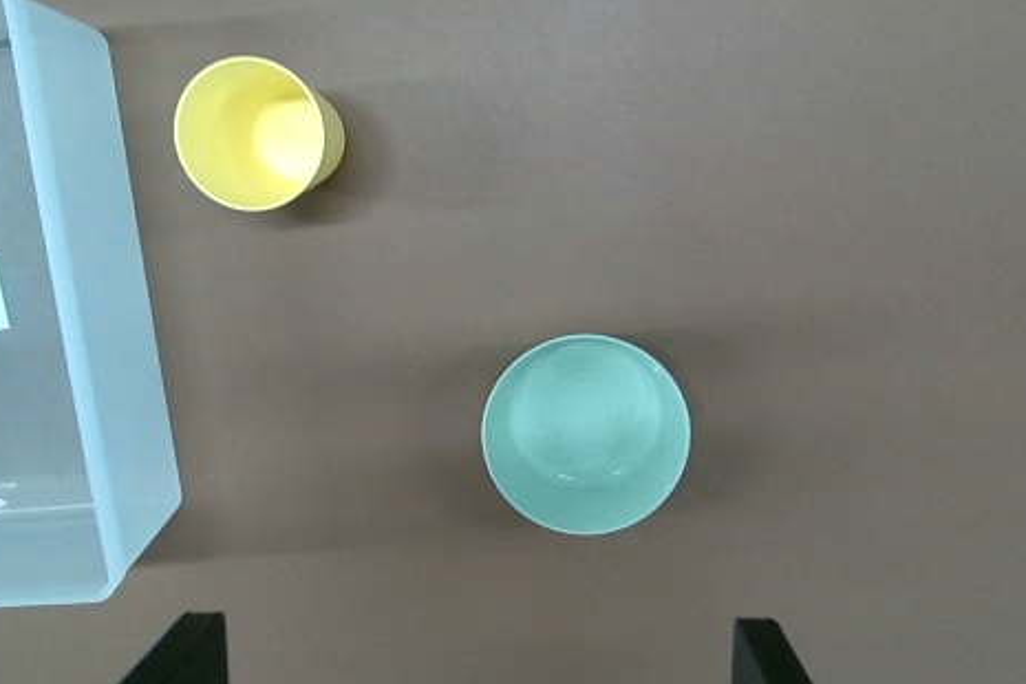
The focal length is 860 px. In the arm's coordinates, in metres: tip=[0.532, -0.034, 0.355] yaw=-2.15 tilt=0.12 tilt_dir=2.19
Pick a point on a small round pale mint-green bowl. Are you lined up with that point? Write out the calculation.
Small round pale mint-green bowl: at (588, 413)
Spot straight below the gripper: (547, 290)
Gap right in the image ≈ 0.023 m
Gap up in the image ≈ -0.078 m
Image right, in the arm's axes = (cos(yaw), sin(yaw)) = (cos(-2.15), sin(-2.15)) = (-0.547, -0.837)
Image up, in the arm's axes = (-sin(yaw), cos(yaw)) = (0.837, -0.547)
Move = gap right × image right + gap up × image up = 0.023 × (-0.547, -0.837) + (-0.078) × (0.837, -0.547) = (-0.078, 0.023) m
Goal = tip + move = (0.532, -0.034) + (-0.078, 0.023) = (0.454, -0.011) m
Distance to move = √((-0.078)² + 0.023²) = 0.081 m
Lined up (within 0.02 m)? 0.081 ≥ 0.02, so no
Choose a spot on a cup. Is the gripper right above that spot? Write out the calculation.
Cup: at (259, 137)
Spot straight below the gripper: (547, 290)
Gap right in the image ≈ -0.166 m
Gap up in the image ≈ 0.095 m
Image right, in the arm's axes = (cos(yaw), sin(yaw)) = (cos(-2.15), sin(-2.15)) = (-0.547, -0.837)
Image up, in the arm's axes = (-sin(yaw), cos(yaw)) = (0.837, -0.547)
Move = gap right × image right + gap up × image up = -0.166 × (-0.547, -0.837) + 0.095 × (0.837, -0.547) = (0.170, 0.087) m
Goal = tip + move = (0.532, -0.034) + (0.170, 0.087) = (0.702, 0.053) m
Distance to move = √(0.170² + 0.087²) = 0.191 m
Lined up (within 0.02 m)? 0.191 ≥ 0.02, so no
